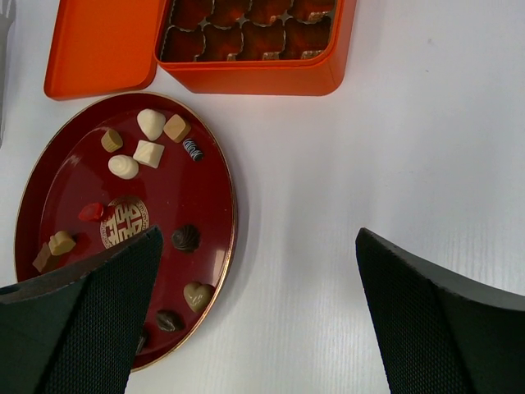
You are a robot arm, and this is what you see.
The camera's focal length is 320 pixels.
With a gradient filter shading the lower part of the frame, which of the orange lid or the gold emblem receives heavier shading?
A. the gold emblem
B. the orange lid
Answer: A. the gold emblem
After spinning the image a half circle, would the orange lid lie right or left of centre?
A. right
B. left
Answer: A. right
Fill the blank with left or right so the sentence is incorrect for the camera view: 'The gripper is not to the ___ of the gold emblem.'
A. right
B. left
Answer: A. right
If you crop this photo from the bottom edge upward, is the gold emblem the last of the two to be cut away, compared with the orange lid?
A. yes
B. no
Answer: B. no
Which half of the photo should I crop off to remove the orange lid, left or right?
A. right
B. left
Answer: B. left
